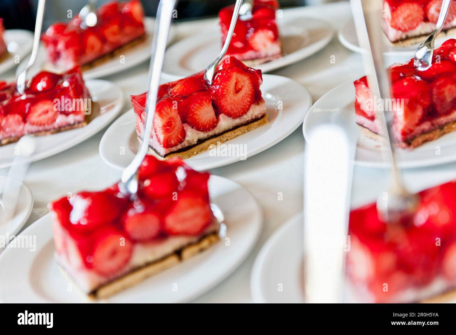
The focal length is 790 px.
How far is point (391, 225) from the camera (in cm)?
46.3
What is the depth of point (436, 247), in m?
0.459
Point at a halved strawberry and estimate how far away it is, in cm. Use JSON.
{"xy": [94, 209], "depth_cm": 51.5}
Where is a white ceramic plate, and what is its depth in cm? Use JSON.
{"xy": [247, 140], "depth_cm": 66.0}
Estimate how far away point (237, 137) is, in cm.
67.4
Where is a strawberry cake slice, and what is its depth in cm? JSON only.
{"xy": [134, 228], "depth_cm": 51.6}
